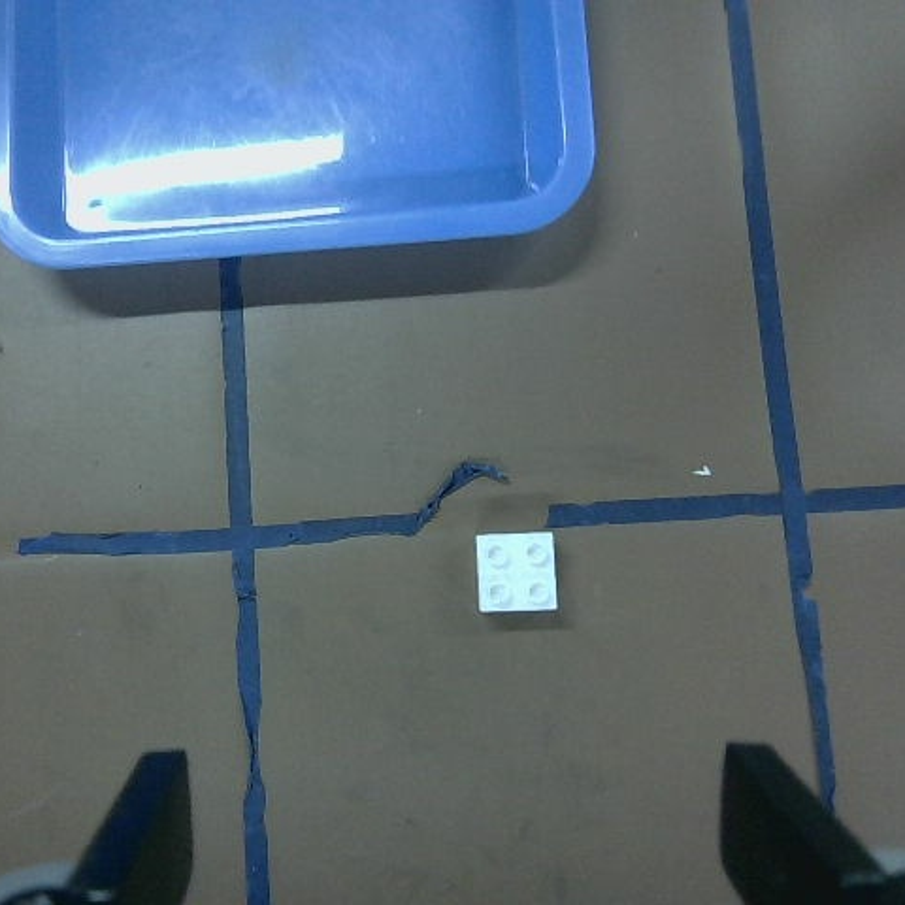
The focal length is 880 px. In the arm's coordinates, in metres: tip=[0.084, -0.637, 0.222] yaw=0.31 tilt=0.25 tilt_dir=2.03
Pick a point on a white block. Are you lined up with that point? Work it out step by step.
White block: pixel (515, 564)
Going straight down, the gripper lands at: (438, 658)
Error right in the picture ≈ 0.032 m
Error up in the picture ≈ 0.039 m
Picture right, in the arm's axes = (cos(yaw), sin(yaw)) = (cos(0.31), sin(0.31)) = (0.952, 0.305)
Picture up, in the arm's axes = (-sin(yaw), cos(yaw)) = (-0.305, 0.952)
Move = error right · picture right + error up · picture up = 0.032 · (0.952, 0.305) + 0.039 · (-0.305, 0.952) = (0.019, 0.047) m
New position = tip + move = (0.084, -0.637) + (0.019, 0.047) = (0.103, -0.590) m
Distance to move = √(0.019² + 0.047²) = 0.051 m
Lined up (within 0.02 m)? 0.051 ≥ 0.02, so no
